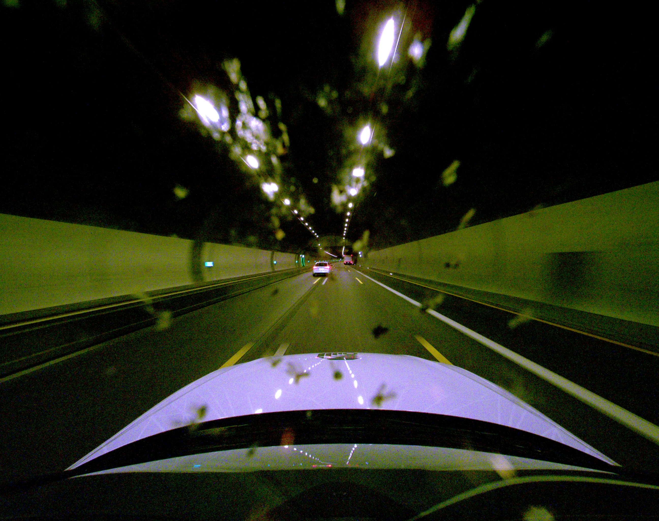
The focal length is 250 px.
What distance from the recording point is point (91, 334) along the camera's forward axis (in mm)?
4604

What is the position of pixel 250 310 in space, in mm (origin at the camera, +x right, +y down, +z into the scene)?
(-2608, 1601, 7722)

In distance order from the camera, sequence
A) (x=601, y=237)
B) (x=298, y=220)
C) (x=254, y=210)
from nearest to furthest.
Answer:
(x=601, y=237), (x=254, y=210), (x=298, y=220)

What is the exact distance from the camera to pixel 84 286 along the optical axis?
31.9 ft

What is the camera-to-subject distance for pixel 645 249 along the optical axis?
5.41 meters

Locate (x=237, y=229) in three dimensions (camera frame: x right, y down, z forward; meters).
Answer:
(-8.66, -2.66, 22.17)

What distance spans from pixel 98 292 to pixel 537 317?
15465 mm

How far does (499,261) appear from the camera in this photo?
404 inches

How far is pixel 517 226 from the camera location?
9110 mm

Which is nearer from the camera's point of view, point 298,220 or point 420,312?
point 420,312

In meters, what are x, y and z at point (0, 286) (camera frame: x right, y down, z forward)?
(-9.89, 0.81, 7.30)

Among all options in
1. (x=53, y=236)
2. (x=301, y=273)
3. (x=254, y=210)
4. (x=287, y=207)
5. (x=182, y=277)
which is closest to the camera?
(x=53, y=236)

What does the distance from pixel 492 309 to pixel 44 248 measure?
14.8 metres

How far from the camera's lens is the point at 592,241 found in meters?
6.52

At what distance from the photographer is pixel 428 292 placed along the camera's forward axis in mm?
11267

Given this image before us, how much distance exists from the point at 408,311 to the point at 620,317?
4.63 meters

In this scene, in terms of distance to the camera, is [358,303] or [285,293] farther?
[285,293]

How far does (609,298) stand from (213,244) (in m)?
21.3

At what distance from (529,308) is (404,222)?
48.2 ft

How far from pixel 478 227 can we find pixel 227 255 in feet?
64.8

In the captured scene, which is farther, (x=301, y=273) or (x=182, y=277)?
(x=301, y=273)

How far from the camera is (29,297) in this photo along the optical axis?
791 cm

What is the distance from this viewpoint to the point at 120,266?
1142cm
